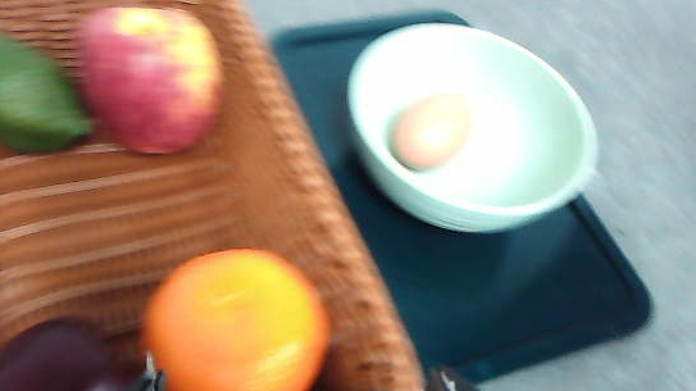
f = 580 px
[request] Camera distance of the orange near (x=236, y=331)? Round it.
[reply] 0.23 meters
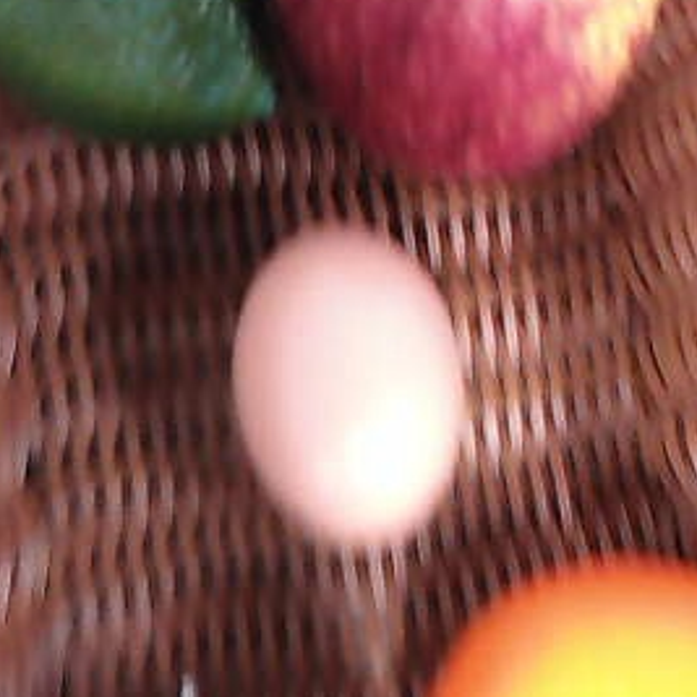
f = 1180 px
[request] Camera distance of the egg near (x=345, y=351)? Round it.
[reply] 0.21 meters
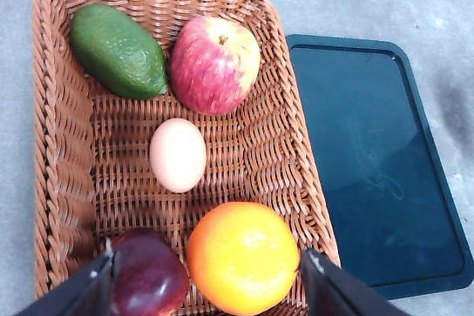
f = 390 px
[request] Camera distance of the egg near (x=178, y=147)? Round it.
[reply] 0.29 meters
